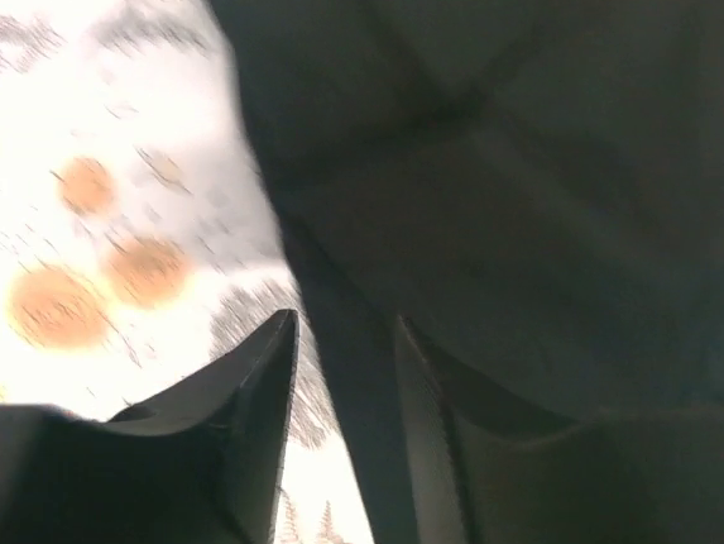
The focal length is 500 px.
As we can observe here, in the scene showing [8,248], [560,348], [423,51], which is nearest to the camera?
[423,51]

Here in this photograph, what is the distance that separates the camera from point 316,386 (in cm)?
21.8

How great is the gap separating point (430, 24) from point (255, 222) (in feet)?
0.295

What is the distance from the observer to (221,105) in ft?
0.541

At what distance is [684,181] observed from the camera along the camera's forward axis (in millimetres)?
186

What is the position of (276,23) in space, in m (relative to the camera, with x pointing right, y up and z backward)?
(-0.027, 0.077, -0.151)

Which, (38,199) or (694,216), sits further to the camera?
(694,216)

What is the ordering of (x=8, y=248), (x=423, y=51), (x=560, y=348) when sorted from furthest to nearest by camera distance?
(x=560, y=348) → (x=8, y=248) → (x=423, y=51)

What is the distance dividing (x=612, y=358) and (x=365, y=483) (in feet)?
0.425

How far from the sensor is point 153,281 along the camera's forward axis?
0.190m

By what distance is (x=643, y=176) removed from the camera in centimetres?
18.4

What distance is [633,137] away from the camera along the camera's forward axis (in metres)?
0.177

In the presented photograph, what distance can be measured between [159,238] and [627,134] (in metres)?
0.174

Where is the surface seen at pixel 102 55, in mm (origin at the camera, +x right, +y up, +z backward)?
(-84, 70, -155)

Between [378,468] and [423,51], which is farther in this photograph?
[378,468]

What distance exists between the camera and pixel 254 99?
163 millimetres

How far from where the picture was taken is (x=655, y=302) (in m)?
0.217

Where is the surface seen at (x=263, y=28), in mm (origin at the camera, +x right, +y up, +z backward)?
(-31, 76, -151)

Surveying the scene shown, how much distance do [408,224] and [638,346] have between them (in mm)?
127

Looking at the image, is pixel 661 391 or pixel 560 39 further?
pixel 661 391

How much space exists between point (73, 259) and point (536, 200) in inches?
6.89

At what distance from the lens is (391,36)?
0.156 m

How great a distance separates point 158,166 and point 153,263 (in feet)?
0.125
